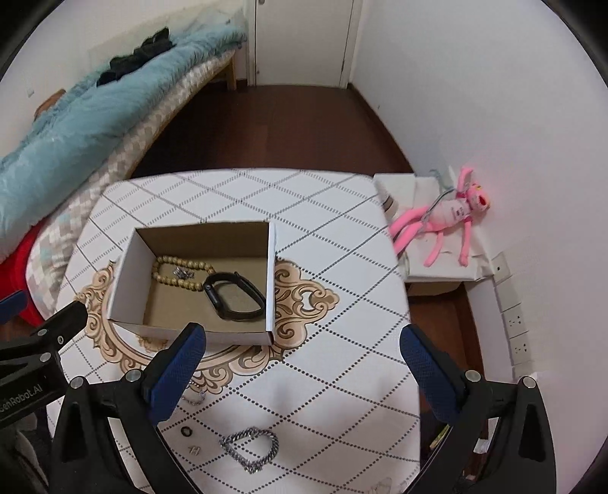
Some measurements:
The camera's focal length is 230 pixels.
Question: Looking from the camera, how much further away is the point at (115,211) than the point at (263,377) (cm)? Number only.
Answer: 10.0

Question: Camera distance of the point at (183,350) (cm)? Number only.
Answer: 8.1

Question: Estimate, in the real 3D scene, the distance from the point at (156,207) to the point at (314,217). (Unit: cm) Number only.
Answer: 26.6

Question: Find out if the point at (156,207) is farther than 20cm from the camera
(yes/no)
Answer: Yes.

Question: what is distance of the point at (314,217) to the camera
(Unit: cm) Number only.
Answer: 34.3

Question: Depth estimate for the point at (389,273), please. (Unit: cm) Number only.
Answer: 30.4

